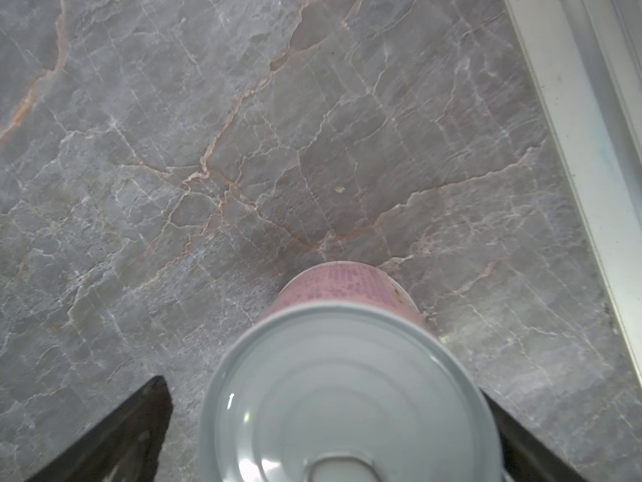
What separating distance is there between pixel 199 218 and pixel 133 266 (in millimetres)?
43

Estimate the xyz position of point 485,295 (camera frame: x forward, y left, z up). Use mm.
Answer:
(127, -71, -22)

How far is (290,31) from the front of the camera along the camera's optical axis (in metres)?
0.125

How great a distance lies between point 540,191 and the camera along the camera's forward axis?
0.122 m

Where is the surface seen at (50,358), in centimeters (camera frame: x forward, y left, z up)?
(14.7, 14.9, -6.0)

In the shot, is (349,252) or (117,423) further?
(349,252)

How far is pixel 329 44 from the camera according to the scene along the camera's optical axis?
12.4 centimetres

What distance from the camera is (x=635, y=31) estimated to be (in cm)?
13.8

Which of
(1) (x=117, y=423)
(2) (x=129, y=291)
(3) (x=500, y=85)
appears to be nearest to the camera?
(1) (x=117, y=423)

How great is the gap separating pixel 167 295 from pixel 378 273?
0.105 metres

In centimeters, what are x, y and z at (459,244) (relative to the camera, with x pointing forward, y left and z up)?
(12.6, -6.0, -0.1)

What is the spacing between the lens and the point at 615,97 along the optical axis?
5.26 inches

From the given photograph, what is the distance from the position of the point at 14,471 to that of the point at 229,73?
238 millimetres

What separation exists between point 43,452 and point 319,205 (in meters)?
0.201

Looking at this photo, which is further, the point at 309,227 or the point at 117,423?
the point at 309,227

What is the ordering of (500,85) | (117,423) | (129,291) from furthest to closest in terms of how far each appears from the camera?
(129,291) → (500,85) → (117,423)

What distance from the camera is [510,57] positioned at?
11.9cm

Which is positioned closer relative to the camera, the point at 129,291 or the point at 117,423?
the point at 117,423

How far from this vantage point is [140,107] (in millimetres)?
133

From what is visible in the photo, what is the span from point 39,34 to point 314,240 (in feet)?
0.569

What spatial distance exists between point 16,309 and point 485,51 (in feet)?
0.864

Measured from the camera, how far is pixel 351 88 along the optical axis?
0.409 ft

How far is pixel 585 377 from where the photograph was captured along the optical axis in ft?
0.413
